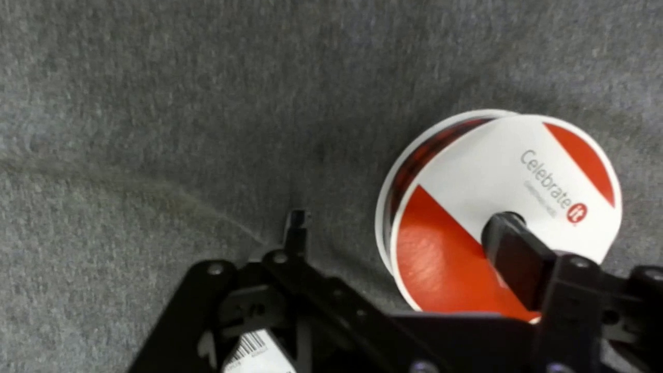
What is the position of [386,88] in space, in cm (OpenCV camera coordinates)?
(2.3, -4.2, 15.9)

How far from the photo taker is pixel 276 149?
160mm

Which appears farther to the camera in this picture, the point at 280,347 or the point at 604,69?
the point at 604,69

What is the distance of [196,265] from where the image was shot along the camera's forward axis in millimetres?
112

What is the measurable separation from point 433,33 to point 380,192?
0.070 metres

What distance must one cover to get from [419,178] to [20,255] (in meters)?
0.168

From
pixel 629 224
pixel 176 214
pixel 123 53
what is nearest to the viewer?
pixel 123 53

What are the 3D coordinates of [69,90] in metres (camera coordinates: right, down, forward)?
(-0.099, -0.037, 0.144)

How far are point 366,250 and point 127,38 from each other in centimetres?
13.1

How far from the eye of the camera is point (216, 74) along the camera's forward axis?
149 mm

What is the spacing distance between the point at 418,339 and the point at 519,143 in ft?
0.307

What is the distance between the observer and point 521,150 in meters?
0.145

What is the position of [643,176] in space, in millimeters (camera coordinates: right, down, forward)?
(154, -6, 189)

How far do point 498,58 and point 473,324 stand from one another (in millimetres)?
118

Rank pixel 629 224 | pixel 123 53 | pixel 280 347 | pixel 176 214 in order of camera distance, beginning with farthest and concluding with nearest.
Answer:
pixel 629 224 → pixel 176 214 → pixel 123 53 → pixel 280 347

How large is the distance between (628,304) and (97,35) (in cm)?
19.7

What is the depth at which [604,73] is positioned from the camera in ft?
0.559

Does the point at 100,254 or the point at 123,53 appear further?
the point at 100,254

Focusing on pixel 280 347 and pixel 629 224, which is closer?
pixel 280 347

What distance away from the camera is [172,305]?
95 millimetres

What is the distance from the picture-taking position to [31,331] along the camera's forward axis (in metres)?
0.171

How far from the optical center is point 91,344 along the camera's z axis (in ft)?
0.580

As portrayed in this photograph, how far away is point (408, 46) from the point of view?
155mm
